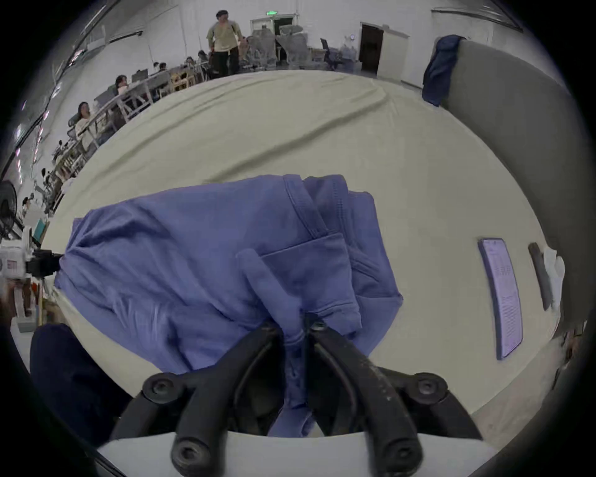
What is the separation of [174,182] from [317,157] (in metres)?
0.206

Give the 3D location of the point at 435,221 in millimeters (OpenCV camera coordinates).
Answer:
(160, -20, 165)

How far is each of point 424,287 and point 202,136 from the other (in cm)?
40.9

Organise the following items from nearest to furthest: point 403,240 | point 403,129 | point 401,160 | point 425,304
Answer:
point 425,304, point 403,240, point 401,160, point 403,129

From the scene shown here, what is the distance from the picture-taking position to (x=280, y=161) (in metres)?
0.213

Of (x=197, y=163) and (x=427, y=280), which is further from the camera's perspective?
(x=197, y=163)

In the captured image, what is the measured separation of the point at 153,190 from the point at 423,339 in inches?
14.69

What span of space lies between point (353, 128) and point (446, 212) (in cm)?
21.0

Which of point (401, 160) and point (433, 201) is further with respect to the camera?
point (401, 160)

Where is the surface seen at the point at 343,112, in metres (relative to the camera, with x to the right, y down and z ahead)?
(0.098, -0.272, 0.308)

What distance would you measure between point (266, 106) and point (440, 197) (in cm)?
39.4

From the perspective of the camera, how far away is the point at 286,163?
0.691 feet

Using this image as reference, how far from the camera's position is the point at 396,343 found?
108mm

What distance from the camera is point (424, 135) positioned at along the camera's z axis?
0.930 feet

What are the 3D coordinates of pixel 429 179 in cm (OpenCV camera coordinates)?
(19.3, -8.8, 20.2)

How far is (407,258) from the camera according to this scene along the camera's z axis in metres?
0.144

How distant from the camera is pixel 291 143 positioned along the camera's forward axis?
23.6 centimetres

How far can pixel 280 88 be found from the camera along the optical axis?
42.9 centimetres

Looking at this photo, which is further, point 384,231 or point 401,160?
point 401,160

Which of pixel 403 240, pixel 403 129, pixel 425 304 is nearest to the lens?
pixel 425 304

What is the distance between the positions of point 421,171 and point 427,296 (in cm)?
18.8

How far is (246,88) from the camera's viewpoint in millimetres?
467

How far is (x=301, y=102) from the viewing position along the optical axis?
34.1 centimetres
